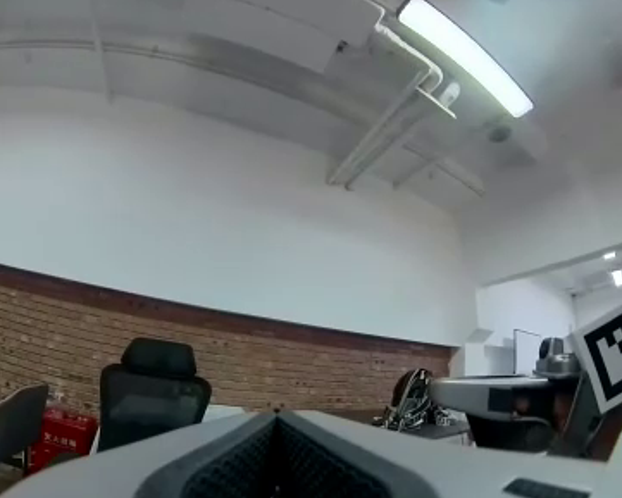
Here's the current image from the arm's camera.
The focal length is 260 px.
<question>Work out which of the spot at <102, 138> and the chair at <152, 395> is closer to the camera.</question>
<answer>the chair at <152, 395></answer>
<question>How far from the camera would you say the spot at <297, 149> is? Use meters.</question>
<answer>~2.360 meters</answer>
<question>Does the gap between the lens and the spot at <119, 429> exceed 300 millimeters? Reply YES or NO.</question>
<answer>YES</answer>
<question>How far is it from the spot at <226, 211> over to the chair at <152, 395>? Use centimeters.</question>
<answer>~133.4 centimeters</answer>
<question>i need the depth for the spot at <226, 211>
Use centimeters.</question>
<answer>~184.8 centimeters</answer>
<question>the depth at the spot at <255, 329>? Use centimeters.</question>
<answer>~179.2 centimeters</answer>
